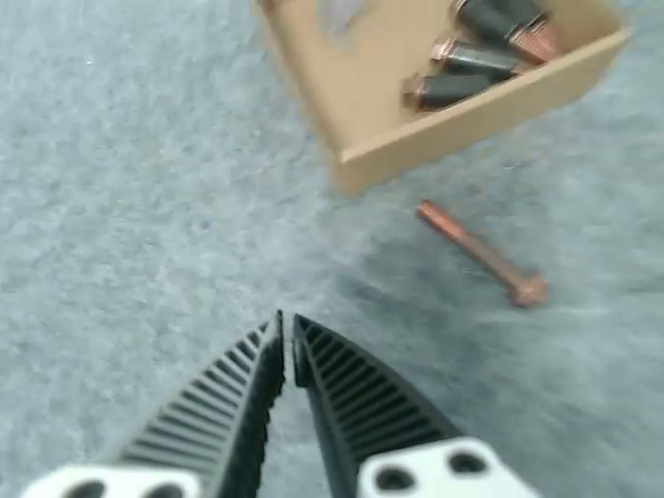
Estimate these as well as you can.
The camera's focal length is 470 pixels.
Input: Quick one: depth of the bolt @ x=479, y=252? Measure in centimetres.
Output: 22.6 centimetres
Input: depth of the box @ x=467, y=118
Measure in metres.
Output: 0.224 metres
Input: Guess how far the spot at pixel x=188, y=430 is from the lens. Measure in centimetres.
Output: 8.5 centimetres
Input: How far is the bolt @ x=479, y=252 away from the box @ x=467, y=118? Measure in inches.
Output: 2.5 inches
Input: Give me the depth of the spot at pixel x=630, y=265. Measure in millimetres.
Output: 219 millimetres
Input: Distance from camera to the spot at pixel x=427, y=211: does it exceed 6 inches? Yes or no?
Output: yes
